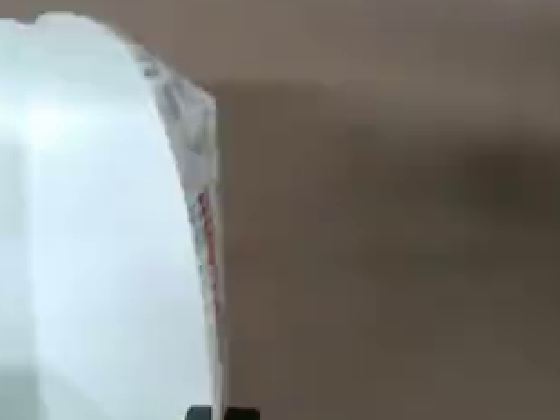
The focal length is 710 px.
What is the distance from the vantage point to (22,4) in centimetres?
24.7

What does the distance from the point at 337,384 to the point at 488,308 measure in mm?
66

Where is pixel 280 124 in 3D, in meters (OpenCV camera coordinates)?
(0.000, -0.031, 0.260)

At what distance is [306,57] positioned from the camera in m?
0.26

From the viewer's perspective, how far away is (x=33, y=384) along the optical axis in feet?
0.68

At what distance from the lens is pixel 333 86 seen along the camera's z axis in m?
0.26

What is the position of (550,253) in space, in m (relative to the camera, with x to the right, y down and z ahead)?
(0.104, 0.017, 0.275)

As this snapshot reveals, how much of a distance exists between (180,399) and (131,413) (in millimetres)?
17

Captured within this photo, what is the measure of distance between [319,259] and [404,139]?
5.5 cm

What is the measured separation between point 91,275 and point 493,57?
0.535 feet

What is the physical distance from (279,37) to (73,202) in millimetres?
101

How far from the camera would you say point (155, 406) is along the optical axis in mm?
190

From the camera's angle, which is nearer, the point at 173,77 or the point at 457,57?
the point at 173,77

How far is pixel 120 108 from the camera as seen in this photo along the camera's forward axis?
18.8 centimetres

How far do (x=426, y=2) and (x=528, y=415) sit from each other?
168mm

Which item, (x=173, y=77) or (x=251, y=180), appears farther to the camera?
(x=251, y=180)

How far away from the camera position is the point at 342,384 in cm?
27.9

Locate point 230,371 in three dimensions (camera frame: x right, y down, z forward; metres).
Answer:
(-0.020, 0.064, 0.277)

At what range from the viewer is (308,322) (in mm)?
274

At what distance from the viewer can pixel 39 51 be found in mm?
199

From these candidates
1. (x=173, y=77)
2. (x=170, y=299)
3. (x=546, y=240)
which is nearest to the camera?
(x=173, y=77)

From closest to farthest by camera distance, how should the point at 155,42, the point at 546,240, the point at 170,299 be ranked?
1. the point at 170,299
2. the point at 155,42
3. the point at 546,240

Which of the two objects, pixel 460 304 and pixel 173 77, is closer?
pixel 173 77
